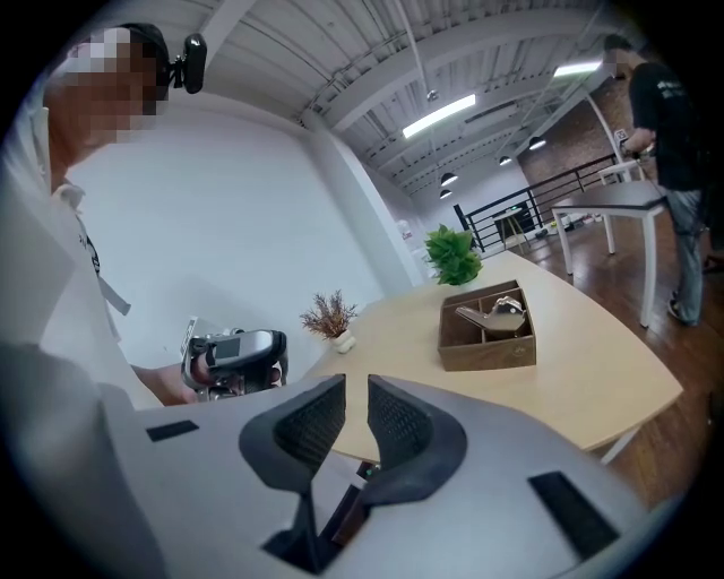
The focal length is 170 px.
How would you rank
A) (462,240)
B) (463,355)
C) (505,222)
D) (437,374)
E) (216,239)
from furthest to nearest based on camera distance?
(505,222) > (216,239) > (462,240) > (437,374) > (463,355)

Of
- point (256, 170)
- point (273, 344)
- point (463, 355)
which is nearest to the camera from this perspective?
point (273, 344)

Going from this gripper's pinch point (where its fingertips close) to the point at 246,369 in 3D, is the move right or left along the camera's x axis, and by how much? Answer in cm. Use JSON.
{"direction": "left", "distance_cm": 12.2}

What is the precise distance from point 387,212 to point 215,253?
1.803 m

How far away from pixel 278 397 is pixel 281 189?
1.259 m

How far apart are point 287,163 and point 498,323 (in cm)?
160.5

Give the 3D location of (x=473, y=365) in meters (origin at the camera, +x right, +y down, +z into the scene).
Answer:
(0.240, 0.158, 0.303)

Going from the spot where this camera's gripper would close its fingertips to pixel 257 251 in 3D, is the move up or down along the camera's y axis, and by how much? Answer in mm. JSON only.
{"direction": "up", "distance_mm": 239}

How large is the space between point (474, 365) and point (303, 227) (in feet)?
3.670

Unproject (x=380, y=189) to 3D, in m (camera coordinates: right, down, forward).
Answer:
(0.471, -2.240, 3.432)

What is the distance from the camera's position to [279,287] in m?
0.777

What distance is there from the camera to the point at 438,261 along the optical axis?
53.6 centimetres

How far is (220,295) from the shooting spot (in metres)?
0.536

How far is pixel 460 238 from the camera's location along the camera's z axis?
1.456 ft

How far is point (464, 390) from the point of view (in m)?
0.276

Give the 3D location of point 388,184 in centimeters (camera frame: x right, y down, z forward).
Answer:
(77.6, -281.3, 407.6)

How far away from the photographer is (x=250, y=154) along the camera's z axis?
0.828 metres

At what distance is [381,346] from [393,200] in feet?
13.477

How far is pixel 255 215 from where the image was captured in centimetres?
76.8

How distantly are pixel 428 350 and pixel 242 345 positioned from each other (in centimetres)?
46.2

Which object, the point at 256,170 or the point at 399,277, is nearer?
the point at 256,170

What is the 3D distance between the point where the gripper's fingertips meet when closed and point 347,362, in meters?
0.578

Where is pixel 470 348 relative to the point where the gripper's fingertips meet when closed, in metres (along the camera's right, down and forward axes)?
(0.226, 0.062, 0.188)

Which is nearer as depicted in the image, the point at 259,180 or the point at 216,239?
the point at 216,239

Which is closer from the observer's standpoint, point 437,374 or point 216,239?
point 437,374

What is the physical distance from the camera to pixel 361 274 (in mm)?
1440

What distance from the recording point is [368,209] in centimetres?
155.1
